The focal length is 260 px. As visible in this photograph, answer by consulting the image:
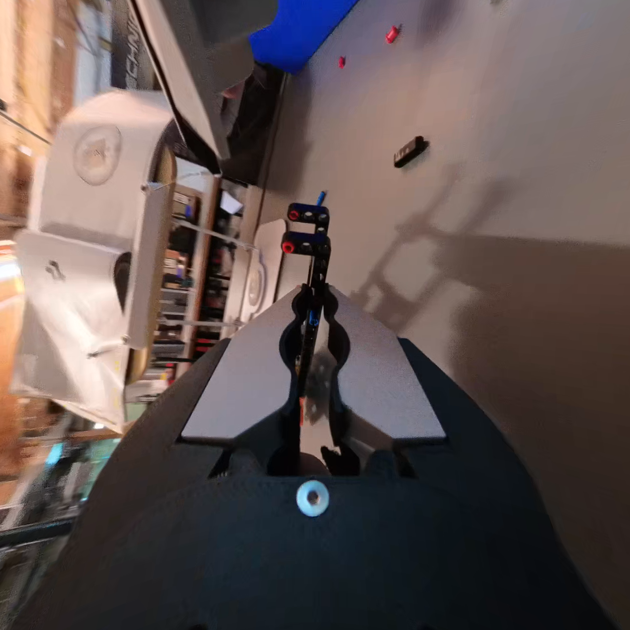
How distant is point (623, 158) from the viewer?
0.312 ft

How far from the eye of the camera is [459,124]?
15.6 centimetres

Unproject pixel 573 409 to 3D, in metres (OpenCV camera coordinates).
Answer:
(0.096, 0.035, 0.098)

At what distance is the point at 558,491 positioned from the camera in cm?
9.8

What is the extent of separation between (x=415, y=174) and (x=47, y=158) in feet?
1.672

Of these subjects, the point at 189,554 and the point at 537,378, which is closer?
the point at 189,554

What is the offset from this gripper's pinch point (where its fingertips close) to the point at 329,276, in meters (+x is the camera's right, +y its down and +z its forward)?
(0.014, -0.023, 0.112)

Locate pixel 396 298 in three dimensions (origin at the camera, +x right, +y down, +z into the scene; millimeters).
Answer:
(56, -11, 181)

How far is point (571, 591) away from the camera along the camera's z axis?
0.137ft

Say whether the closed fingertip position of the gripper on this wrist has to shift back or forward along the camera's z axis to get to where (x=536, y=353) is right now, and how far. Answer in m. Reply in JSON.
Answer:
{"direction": "back", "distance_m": 0.042}

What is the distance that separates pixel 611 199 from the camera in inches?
3.80

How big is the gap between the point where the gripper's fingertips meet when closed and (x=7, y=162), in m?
6.363

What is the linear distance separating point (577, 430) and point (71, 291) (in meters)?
0.500

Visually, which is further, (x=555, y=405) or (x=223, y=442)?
(x=555, y=405)

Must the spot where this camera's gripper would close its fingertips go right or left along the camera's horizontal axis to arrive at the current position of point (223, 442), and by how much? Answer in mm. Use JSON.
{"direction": "left", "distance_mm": 22}

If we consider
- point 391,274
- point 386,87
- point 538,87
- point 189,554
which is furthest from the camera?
point 386,87

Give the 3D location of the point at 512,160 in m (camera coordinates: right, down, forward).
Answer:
(0.096, -0.075, 0.128)

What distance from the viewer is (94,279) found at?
33.4 centimetres

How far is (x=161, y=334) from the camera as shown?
2970 mm

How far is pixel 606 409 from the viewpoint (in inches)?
3.56

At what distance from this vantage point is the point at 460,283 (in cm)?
14.3

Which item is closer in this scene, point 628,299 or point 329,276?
point 628,299

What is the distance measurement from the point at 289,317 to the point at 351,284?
133mm

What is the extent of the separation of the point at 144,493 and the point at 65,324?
1.500 ft

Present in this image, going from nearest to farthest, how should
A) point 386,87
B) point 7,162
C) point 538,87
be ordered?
point 538,87
point 386,87
point 7,162

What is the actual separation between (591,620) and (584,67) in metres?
0.177

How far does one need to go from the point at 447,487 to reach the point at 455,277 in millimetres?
118
